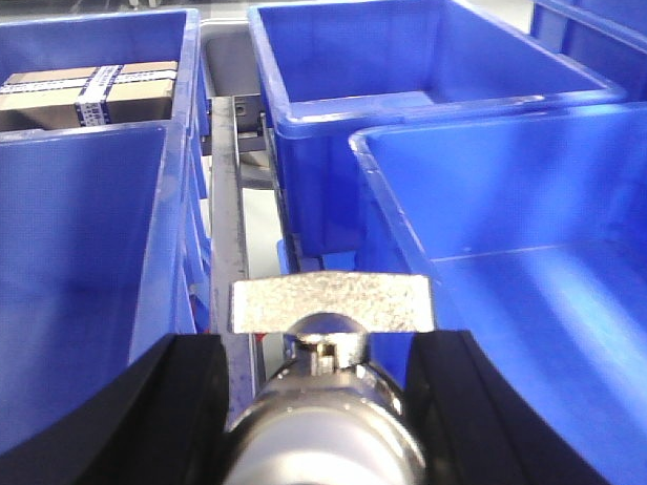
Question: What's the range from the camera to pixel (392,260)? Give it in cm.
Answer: Roughly 34.9 cm

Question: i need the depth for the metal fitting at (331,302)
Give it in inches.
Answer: Roughly 4.8 in

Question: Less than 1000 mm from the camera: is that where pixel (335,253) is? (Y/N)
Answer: Y

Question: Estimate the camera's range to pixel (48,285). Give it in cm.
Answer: Roughly 49.4 cm

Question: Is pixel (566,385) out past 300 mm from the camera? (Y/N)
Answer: Y

